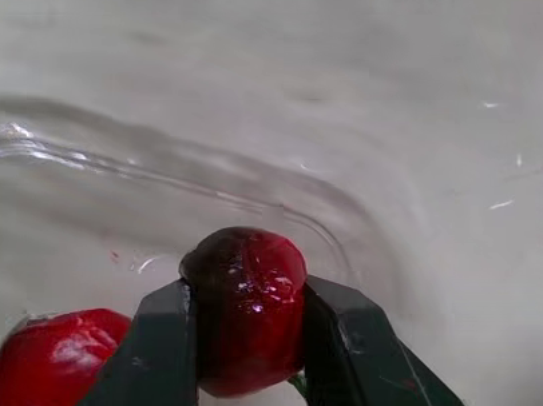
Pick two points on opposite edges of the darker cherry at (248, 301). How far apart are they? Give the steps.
True size ≈ 2.9 cm
Edge pixels: (237, 227), (262, 388)
Apparent size = √((262 − 237)² + (388 − 227)²) = 163 px
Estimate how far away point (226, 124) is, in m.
0.13
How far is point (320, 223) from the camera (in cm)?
13.7
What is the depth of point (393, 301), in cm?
13.7
